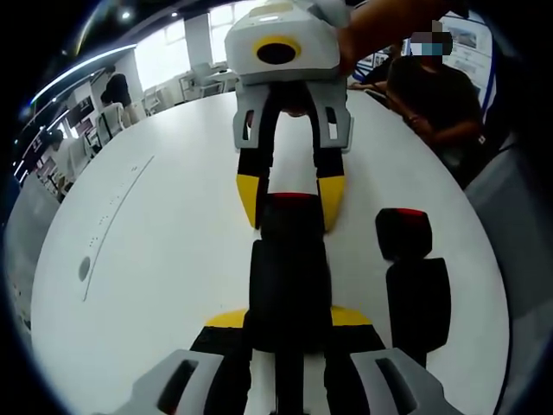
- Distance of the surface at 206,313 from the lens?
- 12.2 cm
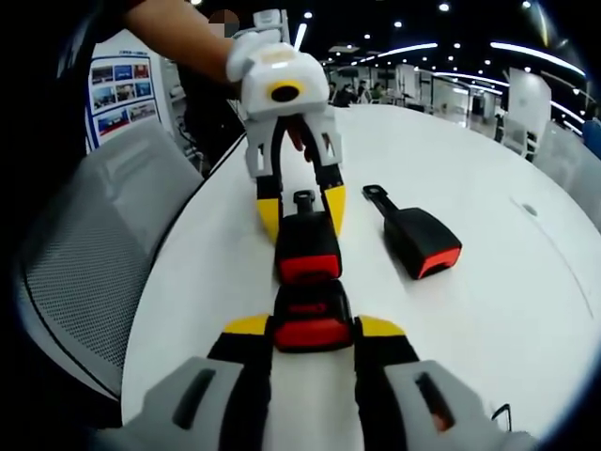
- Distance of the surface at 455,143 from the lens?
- 45.8 cm
